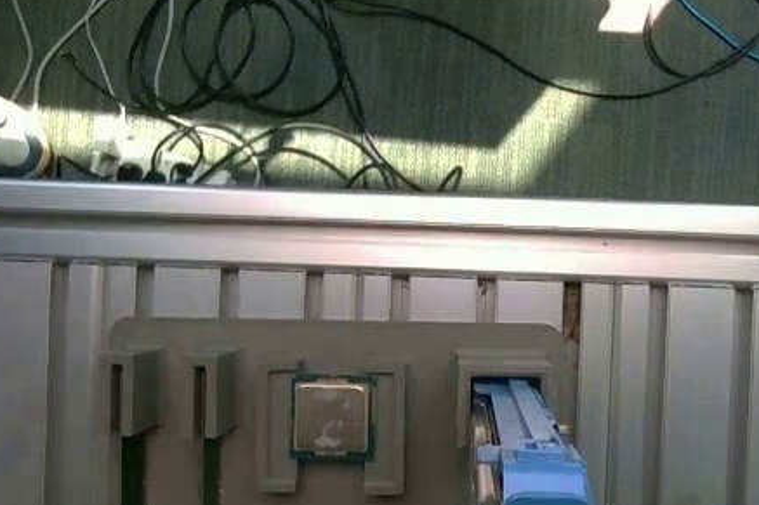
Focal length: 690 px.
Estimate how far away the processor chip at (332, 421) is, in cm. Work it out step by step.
Real span ≈ 3.6 cm
Opposite edges: (332, 377), (332, 459)
Apparent span = 459 − 377 = 82 px
Depth = focal length × real span / apparent span = 690 × 3.6 / 82 = 30.3 cm
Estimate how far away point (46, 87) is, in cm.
115.5
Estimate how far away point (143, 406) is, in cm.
29.3
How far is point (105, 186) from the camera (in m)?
0.318
